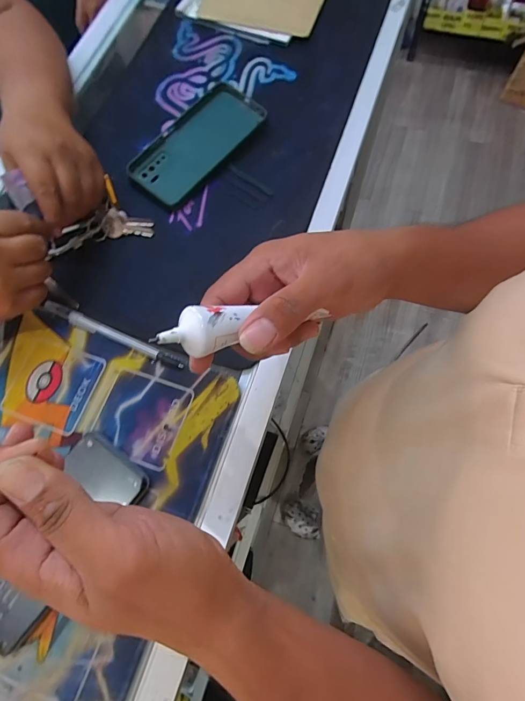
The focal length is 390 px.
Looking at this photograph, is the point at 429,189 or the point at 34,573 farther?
the point at 429,189

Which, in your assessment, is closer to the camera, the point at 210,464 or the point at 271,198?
the point at 210,464

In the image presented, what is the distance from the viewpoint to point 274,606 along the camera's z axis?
234 mm

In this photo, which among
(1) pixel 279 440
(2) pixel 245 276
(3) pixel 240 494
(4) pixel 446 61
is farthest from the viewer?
(4) pixel 446 61

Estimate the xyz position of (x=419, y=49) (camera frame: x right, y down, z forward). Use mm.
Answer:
(777, -1487, 1916)

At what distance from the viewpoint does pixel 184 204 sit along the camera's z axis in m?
0.42

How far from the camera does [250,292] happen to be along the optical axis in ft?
0.82

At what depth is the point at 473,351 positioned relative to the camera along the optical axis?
23.4 centimetres

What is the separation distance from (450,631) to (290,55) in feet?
1.92

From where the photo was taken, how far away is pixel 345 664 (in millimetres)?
232

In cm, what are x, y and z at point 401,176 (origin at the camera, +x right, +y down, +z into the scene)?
(61.5, -76.9, 170.8)

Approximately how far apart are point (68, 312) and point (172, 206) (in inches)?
6.15

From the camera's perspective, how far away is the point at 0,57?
1.354ft

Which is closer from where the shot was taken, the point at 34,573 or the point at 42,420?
the point at 34,573

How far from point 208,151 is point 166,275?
155 millimetres

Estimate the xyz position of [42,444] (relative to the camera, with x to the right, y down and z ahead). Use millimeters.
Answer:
(-101, 43, 177)

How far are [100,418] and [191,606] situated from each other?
0.712ft

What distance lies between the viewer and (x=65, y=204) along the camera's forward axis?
349 mm

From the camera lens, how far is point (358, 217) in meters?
1.76

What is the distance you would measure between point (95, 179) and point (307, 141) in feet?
0.79

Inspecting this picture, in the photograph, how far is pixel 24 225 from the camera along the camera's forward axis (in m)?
0.32

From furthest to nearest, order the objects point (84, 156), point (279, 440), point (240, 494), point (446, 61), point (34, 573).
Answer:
point (446, 61)
point (279, 440)
point (84, 156)
point (240, 494)
point (34, 573)

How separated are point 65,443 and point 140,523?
8.35 inches
